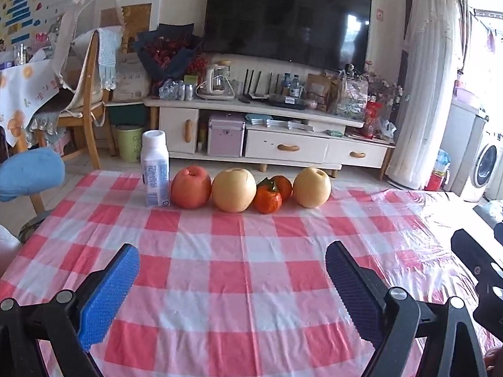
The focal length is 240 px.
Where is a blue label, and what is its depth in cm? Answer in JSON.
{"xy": [154, 171], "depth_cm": 38.3}
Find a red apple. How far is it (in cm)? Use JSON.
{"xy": [191, 186], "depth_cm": 40.4}
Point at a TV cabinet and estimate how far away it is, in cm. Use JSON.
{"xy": [271, 132], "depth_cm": 144.9}
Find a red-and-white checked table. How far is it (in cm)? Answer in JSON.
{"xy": [233, 295], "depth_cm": 27.4}
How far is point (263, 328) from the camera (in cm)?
23.3
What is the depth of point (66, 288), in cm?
23.1
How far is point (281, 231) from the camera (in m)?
0.397
